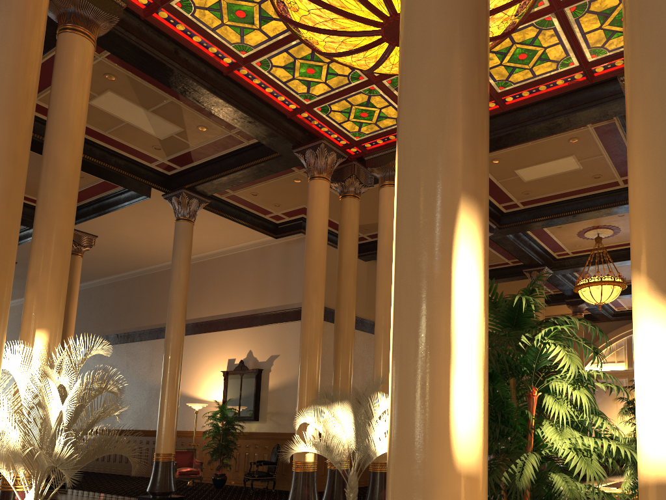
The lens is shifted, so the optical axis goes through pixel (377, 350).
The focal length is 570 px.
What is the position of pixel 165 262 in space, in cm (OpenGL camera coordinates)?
(-641, 265, -1698)

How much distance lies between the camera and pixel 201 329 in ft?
51.5

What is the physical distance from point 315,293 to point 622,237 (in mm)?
8784

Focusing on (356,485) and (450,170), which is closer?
(450,170)

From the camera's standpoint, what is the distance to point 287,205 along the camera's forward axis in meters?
12.3

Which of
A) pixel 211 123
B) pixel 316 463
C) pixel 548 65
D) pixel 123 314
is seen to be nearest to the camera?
pixel 548 65

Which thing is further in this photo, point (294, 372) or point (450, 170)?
point (294, 372)

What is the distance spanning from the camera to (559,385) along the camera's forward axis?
2.56m

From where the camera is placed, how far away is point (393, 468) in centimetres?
191

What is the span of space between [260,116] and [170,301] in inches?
158

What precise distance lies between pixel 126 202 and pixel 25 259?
7553 mm

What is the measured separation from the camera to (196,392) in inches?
610

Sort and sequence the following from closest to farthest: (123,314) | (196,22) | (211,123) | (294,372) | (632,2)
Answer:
(632,2)
(196,22)
(211,123)
(294,372)
(123,314)

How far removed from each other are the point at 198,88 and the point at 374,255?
7.45 m

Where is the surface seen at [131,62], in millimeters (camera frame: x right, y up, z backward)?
(-3143, 3618, -7095)

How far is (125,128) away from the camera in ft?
30.3

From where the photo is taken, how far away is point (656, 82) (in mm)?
1592

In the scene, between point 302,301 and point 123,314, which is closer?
point 302,301

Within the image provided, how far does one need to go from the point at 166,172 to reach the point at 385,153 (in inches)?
175

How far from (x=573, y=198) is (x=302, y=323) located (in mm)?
6468

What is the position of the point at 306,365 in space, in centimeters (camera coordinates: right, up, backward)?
(-108, -22, -856)

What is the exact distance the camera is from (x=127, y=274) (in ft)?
59.6

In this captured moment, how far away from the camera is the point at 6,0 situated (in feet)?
14.9
